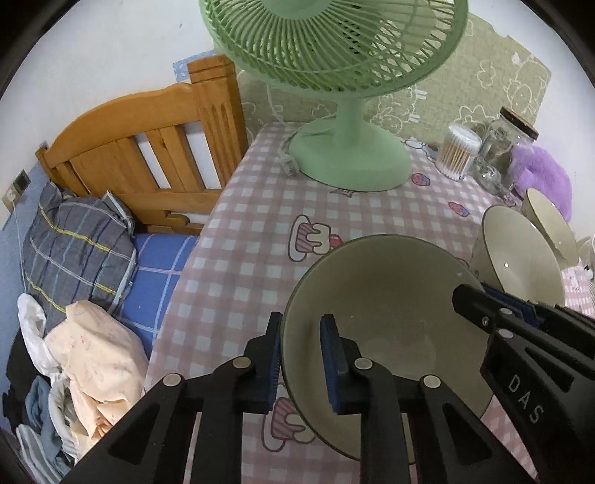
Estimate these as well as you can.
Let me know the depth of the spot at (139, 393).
0.296 m

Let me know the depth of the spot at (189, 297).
0.182 m

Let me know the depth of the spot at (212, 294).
0.184 m

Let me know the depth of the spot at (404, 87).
0.129 m

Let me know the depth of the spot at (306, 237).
0.215 m

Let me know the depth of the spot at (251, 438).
0.125 m

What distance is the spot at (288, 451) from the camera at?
0.120 m

